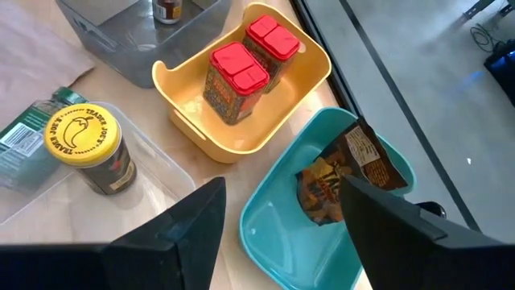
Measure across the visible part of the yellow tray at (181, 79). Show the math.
Actual size ≈ 14.2 cm
Edges: (207, 47), (285, 121)
Size in pixels = √((285 − 207)² + (121 − 47)²) = 108 px
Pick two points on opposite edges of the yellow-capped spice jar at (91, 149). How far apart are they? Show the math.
Actual size ≈ 4.4 cm
Edges: (76, 167), (116, 121)
Size in pixels = √((116 − 76)² + (167 − 121)²) = 61 px
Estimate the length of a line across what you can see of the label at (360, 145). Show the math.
Actual size ≈ 4.0 cm
Edges: (350, 130), (370, 161)
Size in pixels = √((370 − 350)² + (161 − 130)²) = 37 px
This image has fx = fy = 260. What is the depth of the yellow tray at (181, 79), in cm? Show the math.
Distance from the camera = focal length × actual size / size in pixels = 260 × 14.2 / 108 = 34.2 cm
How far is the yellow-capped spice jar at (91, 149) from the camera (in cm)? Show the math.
Distance from the camera = focal length × actual size / size in pixels = 260 × 4.4 / 61 = 18.8 cm
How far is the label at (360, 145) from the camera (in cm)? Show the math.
Distance from the camera = focal length × actual size / size in pixels = 260 × 4.0 / 37 = 28.1 cm
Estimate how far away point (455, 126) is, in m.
1.764
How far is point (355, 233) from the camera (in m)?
0.092
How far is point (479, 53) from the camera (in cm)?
220.4
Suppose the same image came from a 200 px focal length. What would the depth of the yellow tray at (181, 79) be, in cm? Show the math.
Distance from the camera = focal length × actual size / size in pixels = 200 × 14.2 / 108 = 26.3 cm
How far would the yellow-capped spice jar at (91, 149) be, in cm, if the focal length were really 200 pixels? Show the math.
Distance from the camera = focal length × actual size / size in pixels = 200 × 4.4 / 61 = 14.4 cm
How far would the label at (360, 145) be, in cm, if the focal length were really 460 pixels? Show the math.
Distance from the camera = focal length × actual size / size in pixels = 460 × 4.0 / 37 = 49.7 cm
